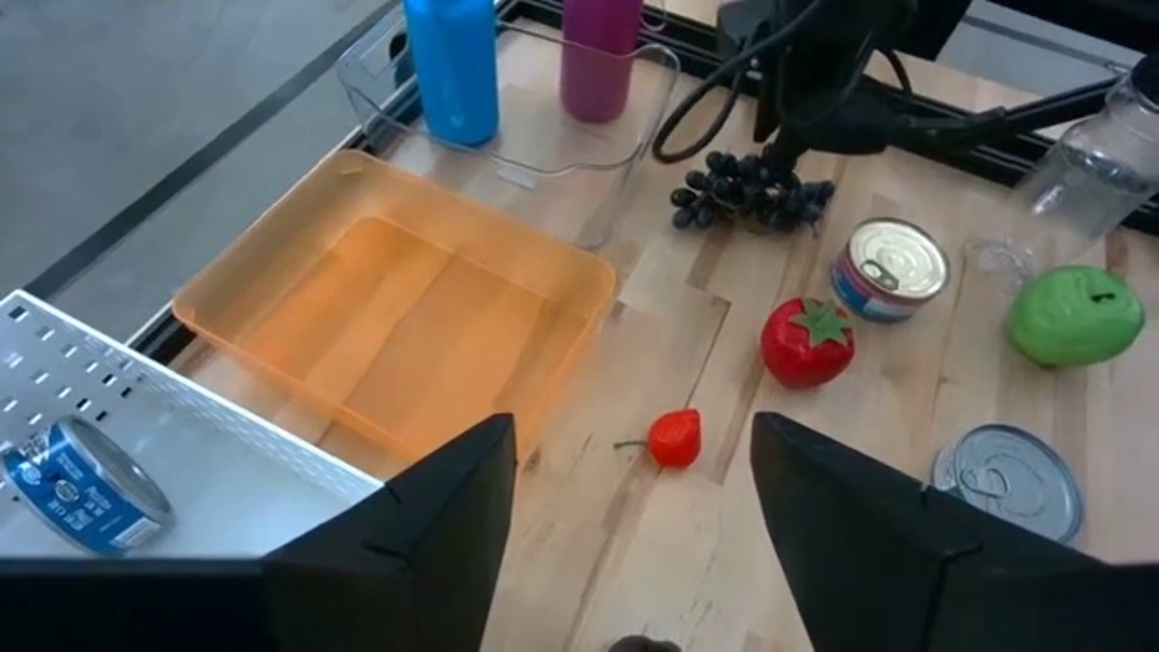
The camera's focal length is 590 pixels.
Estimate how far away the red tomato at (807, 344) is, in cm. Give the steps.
Actual size ≈ 6.4 cm
Edges: (761, 344), (853, 344)
Size in pixels = 853 - 761 = 92 px
Distance from the camera = focal length * actual size / size in pixels = 590 * 6.4 / 92 = 41.0 cm
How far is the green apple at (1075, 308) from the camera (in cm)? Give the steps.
Actual size ≈ 7.6 cm
Edges: (1075, 267), (1075, 364)
Size in pixels = 364 - 267 = 97 px
Distance from the camera = focal length * actual size / size in pixels = 590 * 7.6 / 97 = 46.2 cm
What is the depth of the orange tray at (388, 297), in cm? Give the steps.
Actual size ≈ 19.4 cm
Edges: (331, 416), (450, 192)
Size in pixels = sqrt((450 - 331)^2 + (416 - 192)^2) = 254 px
Distance from the camera = focal length * actual size / size in pixels = 590 * 19.4 / 254 = 45.1 cm
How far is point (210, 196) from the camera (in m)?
1.66
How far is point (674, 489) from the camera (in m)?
0.41
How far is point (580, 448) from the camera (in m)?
0.42
